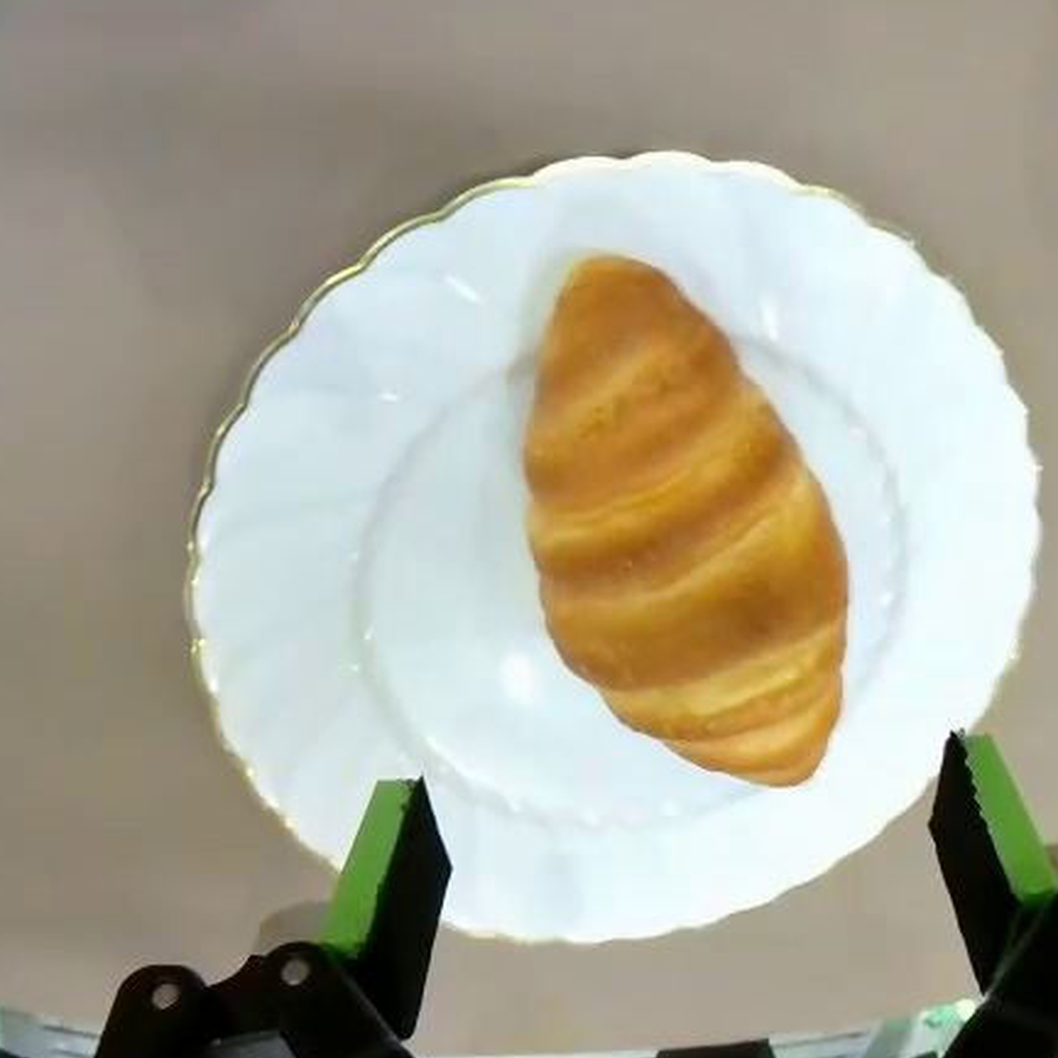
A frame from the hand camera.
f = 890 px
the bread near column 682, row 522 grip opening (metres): 0.07
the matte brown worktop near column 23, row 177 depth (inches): 6
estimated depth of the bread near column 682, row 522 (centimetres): 17
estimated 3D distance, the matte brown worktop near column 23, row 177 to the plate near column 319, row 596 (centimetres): 12
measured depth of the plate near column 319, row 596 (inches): 8
